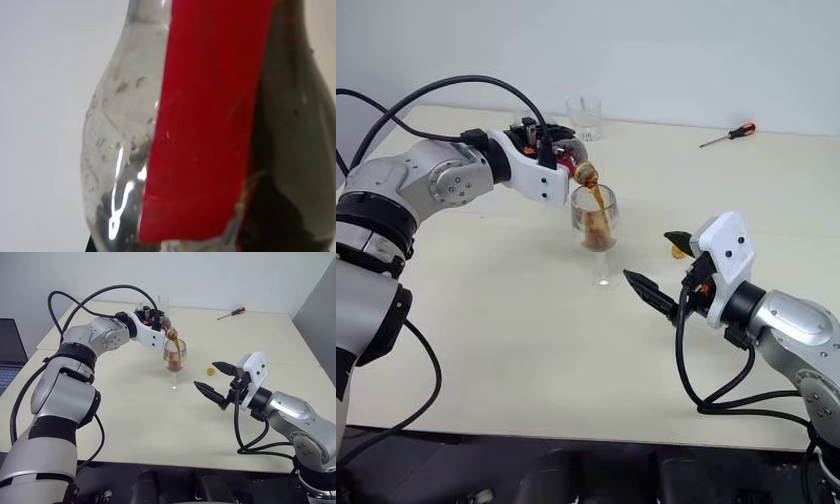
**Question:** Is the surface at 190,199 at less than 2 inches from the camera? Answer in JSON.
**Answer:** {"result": false}

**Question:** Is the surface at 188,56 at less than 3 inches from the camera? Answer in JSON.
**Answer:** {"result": false}

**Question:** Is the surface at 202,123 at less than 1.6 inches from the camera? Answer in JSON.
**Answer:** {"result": false}

